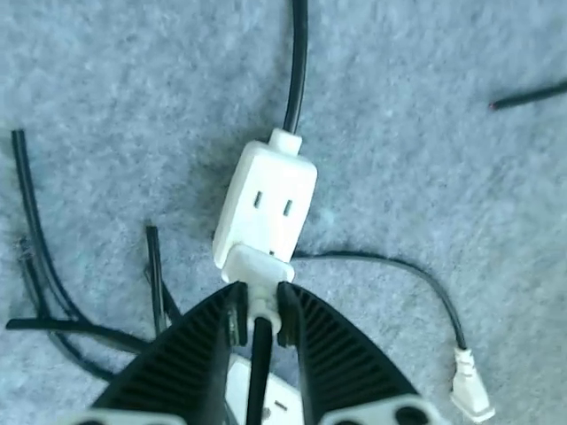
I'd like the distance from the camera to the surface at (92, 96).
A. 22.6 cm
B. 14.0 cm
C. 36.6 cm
B
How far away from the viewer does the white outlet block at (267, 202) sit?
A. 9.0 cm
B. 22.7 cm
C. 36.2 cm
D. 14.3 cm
D
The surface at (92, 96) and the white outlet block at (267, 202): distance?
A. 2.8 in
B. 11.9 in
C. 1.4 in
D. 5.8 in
A
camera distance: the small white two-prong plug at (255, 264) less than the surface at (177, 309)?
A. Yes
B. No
A
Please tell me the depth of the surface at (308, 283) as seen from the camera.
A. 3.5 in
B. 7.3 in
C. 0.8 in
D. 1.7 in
B
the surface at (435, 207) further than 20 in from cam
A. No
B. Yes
A
